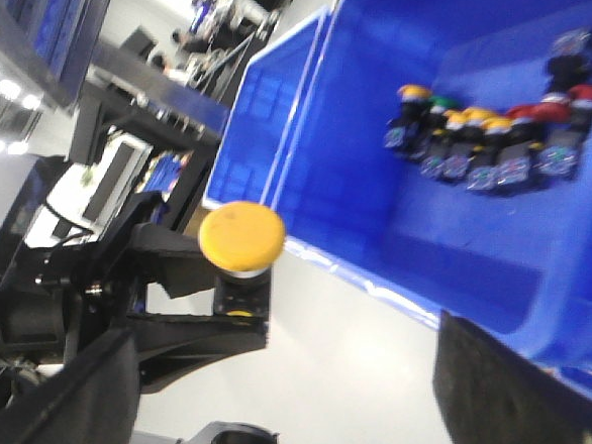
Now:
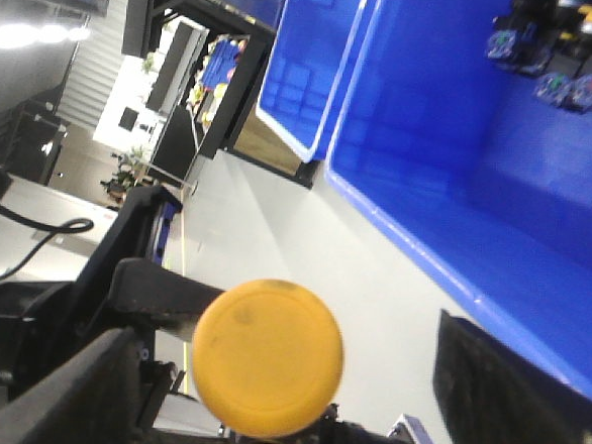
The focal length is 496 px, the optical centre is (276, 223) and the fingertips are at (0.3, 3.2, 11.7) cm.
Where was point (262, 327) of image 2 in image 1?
[241, 219]
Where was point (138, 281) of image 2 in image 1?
[149, 234]
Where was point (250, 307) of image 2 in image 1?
[233, 211]
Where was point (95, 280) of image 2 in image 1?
[112, 240]
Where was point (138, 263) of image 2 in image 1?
[146, 224]
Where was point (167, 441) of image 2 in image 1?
[172, 319]
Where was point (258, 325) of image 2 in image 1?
[238, 219]
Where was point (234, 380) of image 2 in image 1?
[226, 242]
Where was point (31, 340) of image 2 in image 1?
[80, 262]
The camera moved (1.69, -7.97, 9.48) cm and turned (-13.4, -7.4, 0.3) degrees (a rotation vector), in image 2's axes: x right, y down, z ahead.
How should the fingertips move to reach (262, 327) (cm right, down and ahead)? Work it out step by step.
Match in image 1: (241, 219)
Lens distortion: small
Corrected for the turn = (241, 219) rotated by (13.4, 7.4, -0.3) degrees = (305, 101)
Shift in y = 101 - 327 = -226 px
Pixels from centre = 101 - 223 = -122 px
Depth = (focal length · move down - pixels from centre · move ahead) / shift = (496 · (-7.97) - (-122) · 9.48) / (-226) = (-3953.12 - (-1156.56)) / (-226) = -2796.56 / (-226) = 12.4 cm
Right of the camera = (x - centre x) · depth / focal length = (262 - 276) · 12.4 / 496 = -0.3 cm
Down from the camera = (y - centre y) · depth / focal length = (327 - 223) · 12.4 / 496 = 2.6 cm
Offset = (right, down, depth) - fingertips = (-0.3, 2.6, 12.4) - (0.3, 3.2, 11.7) = (-0.6, -0.6, 0.7) cm
Between the fingers? maybe
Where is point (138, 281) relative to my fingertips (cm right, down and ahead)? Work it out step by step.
Match in image 1: (149, 234)
Lens distortion: small
Corrected for the turn = (149, 234) rotated by (13.4, 7.4, -0.3) degrees = (213, 118)
Shift in y = 118 - 281 = -163 px
Pixels from centre = 118 - 223 = -105 px
Depth = (focal length · move down - pixels from centre · move ahead) / shift = (496 · (-7.97) - (-105) · 9.48) / (-163) = (-3953.12 - (-995.4)) / (-163) = -2957.72 / (-163) = 18.1 cm
Right of the camera = (x - centre x) · depth / focal length = (138 - 276) · 18.1 / 496 = -5.0 cm
Down from the camera = (y - centre y) · depth / focal length = (281 - 223) · 18.1 / 496 = 2.1 cm
Offset = (right, down, depth) - fingertips = (-5.0, 2.1, 18.1) - (0.3, 3.2, 11.7) = (-5.3, -1.1, 6.4) cm
Between the fingers? no
